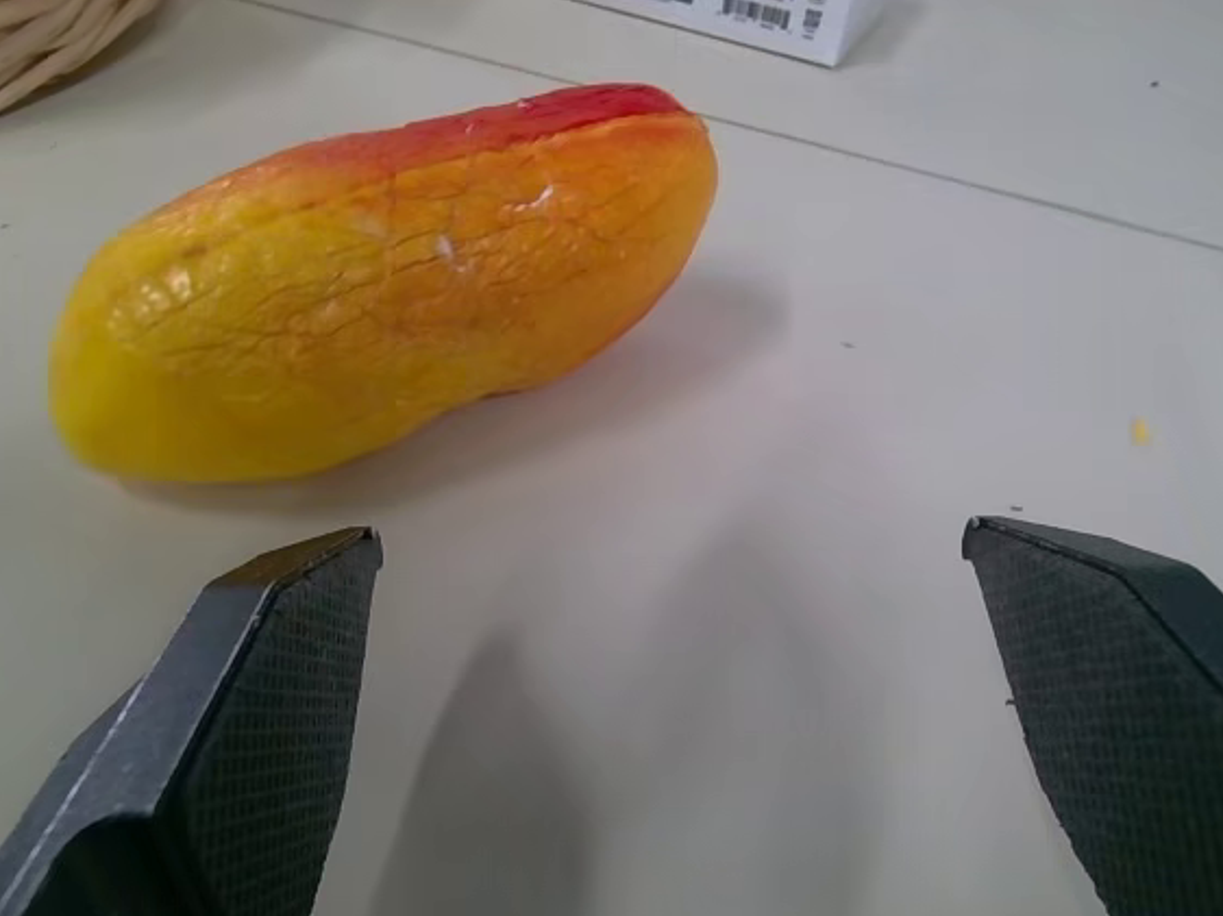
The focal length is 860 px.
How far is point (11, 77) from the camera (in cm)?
19.8
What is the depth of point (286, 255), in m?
0.115
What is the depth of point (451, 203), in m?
0.121
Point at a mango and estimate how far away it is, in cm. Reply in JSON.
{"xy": [377, 279], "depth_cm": 11.8}
